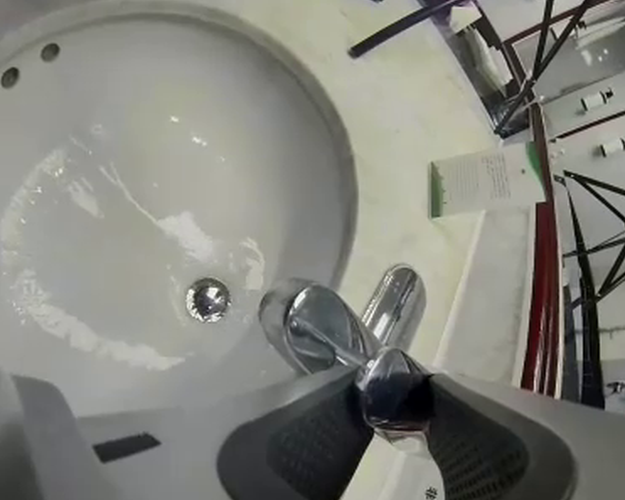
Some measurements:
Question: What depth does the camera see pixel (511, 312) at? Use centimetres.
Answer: 21.5 cm

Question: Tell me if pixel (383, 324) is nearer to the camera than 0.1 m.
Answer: No

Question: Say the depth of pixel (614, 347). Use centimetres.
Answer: 71.1 cm

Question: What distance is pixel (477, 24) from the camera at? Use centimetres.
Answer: 68.6 cm

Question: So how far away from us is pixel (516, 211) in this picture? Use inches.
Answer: 12.5 in

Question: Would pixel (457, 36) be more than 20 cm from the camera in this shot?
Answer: Yes

